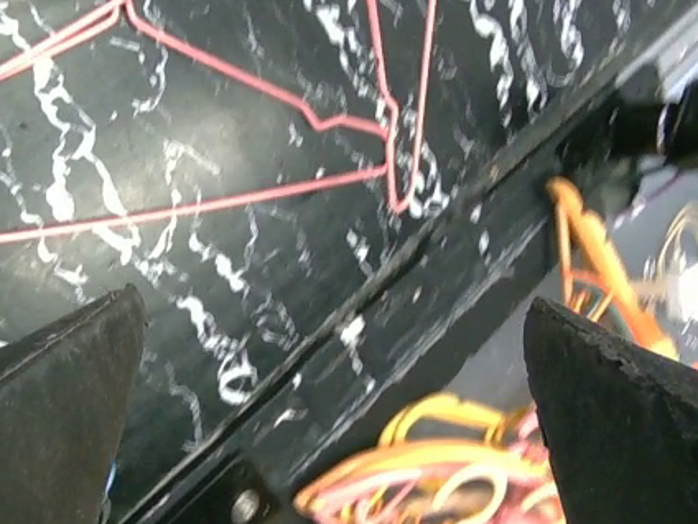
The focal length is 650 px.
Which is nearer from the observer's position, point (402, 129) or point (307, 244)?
point (307, 244)

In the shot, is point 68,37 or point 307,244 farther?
point 307,244

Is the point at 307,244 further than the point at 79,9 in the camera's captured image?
Yes

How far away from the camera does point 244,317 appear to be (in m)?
0.441

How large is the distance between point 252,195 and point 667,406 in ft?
1.187

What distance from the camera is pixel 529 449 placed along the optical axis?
62.3cm

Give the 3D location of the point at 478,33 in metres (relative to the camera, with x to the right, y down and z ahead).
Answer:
(0.110, -0.193, 0.539)

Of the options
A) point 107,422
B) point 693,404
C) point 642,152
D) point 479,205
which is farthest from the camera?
point 642,152

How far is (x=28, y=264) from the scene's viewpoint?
0.350m

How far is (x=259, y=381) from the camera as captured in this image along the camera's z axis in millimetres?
458

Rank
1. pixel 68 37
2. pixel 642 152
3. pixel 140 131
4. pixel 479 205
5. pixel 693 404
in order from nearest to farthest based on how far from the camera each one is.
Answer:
1. pixel 693 404
2. pixel 68 37
3. pixel 140 131
4. pixel 479 205
5. pixel 642 152

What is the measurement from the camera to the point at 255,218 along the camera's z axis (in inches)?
17.09

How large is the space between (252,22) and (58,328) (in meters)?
0.336

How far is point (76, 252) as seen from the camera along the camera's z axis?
36.5cm

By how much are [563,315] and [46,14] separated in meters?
0.323

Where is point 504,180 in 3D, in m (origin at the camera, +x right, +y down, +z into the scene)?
(0.143, -0.075, 0.595)

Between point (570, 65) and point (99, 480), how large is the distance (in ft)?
2.019

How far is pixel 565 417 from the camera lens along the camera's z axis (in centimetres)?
12.2

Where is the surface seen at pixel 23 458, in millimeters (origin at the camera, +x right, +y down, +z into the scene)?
(-48, 29, 95)

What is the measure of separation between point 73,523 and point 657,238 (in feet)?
2.613

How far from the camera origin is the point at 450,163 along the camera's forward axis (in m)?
0.544

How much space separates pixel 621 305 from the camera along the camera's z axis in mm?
671

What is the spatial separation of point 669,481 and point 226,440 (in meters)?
0.400
